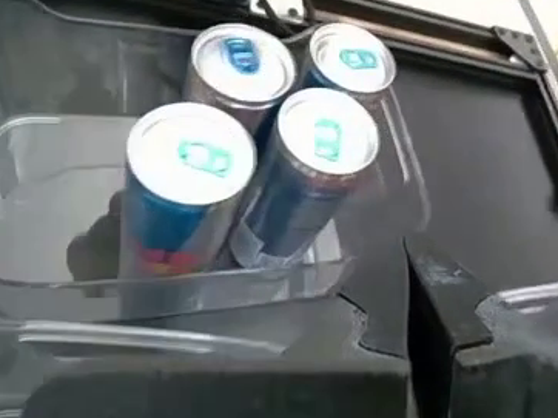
Operator: The blue-and-silver soda can @ [190, 145] width? Measure in inches.
Robot: Around 1.9 in.
Operator: In this image, which is closer: the slim can @ [241, 62] or the blue-and-silver soda can @ [190, 145]?
Robot: The blue-and-silver soda can.
